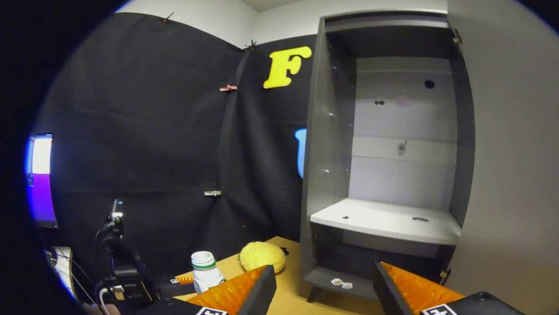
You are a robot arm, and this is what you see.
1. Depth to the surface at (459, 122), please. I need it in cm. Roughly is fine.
37 cm
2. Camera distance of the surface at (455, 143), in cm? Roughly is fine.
40 cm
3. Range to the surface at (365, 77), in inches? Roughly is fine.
24 in
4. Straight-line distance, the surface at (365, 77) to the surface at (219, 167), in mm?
857 mm
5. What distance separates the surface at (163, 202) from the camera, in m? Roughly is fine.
0.83 m
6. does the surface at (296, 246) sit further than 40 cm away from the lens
yes
